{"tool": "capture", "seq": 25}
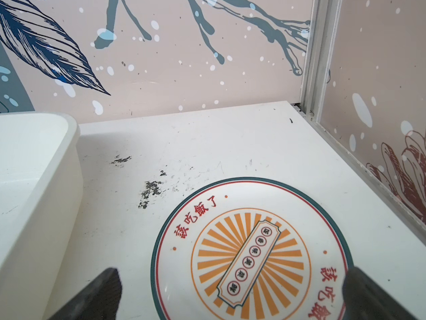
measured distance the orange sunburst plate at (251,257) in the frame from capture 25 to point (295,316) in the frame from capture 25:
6 cm
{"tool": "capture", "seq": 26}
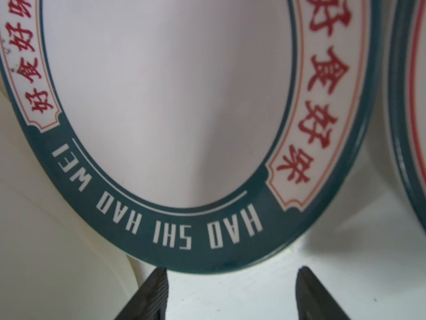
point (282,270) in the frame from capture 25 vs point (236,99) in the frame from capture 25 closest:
Point (282,270) in the frame from capture 25
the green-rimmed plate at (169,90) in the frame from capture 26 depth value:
10 cm
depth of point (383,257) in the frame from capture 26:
9 cm
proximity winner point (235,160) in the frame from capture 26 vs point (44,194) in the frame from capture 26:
Point (235,160) in the frame from capture 26
